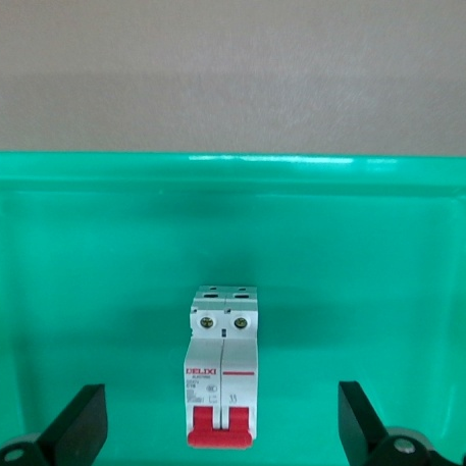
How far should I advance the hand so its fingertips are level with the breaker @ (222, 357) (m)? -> 0.029
